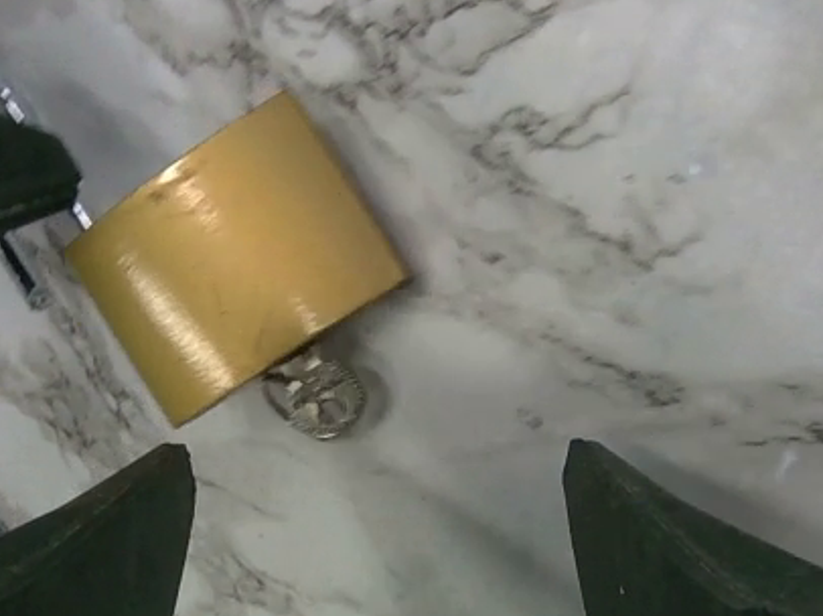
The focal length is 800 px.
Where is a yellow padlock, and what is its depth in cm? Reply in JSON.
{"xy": [250, 244], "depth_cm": 16.5}
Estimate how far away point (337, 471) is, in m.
0.20
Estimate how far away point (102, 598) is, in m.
0.10
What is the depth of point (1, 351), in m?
0.27
